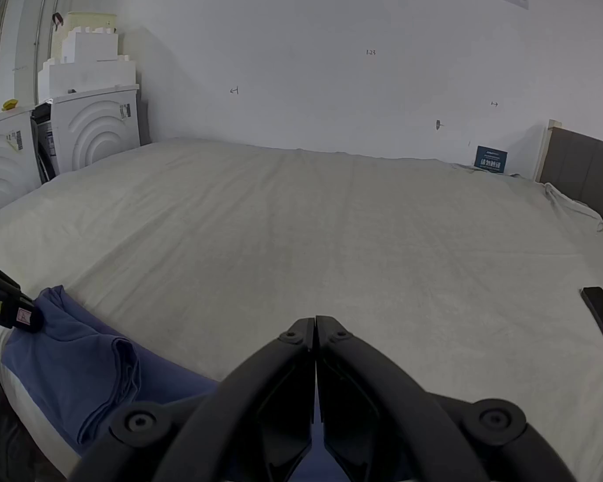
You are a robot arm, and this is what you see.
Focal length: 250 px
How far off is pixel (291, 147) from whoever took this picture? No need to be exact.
Approximately 114 centimeters.
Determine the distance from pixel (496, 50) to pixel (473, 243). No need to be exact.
Approximately 104 centimeters.
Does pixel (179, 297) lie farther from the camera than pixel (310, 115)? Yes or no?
No.
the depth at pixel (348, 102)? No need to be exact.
Approximately 98 centimeters.
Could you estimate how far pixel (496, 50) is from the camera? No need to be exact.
Approximately 65 centimeters.
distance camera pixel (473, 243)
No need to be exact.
Approximately 41 centimeters.
